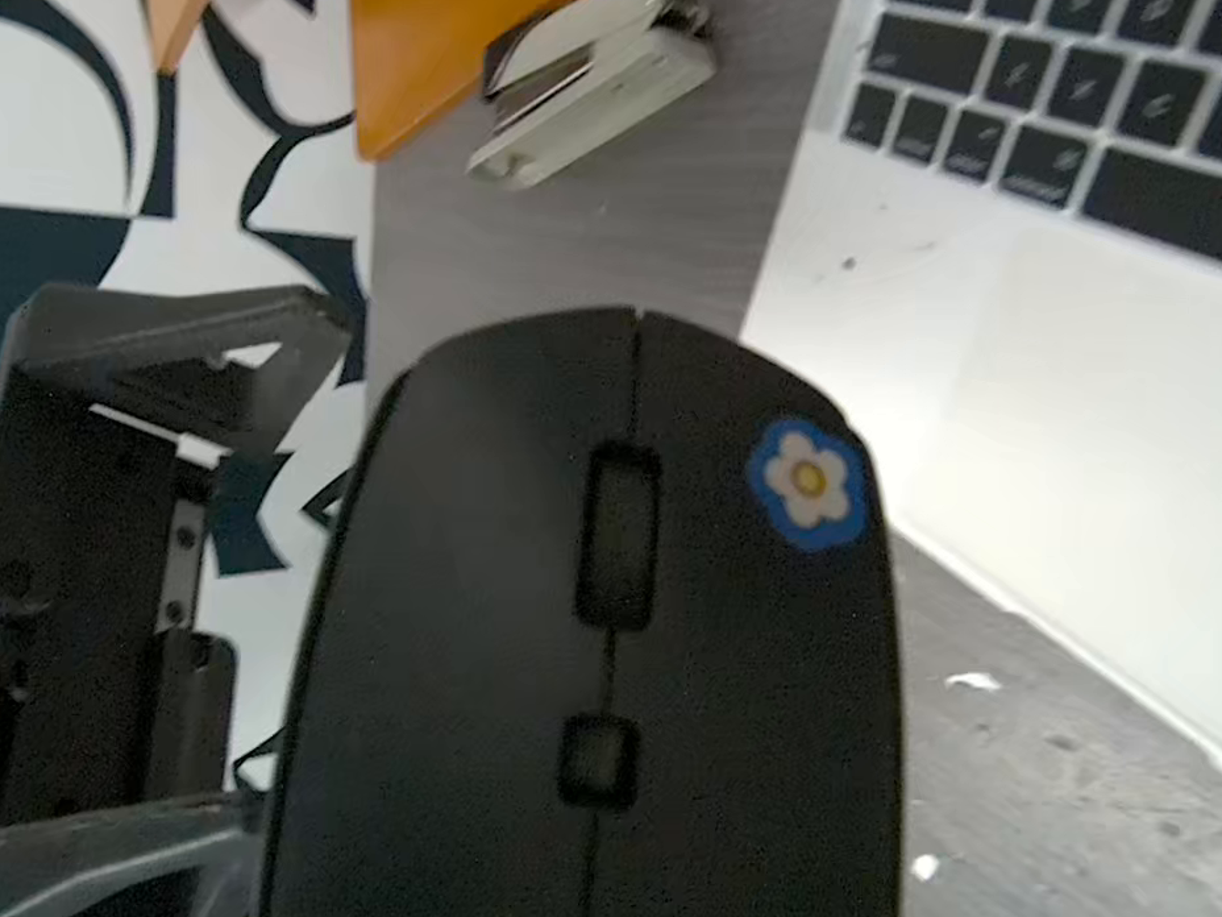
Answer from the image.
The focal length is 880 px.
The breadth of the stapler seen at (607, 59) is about 59 millimeters.
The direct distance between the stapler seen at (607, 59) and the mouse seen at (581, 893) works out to 336 millimeters.
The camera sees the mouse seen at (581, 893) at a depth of 73 millimeters.
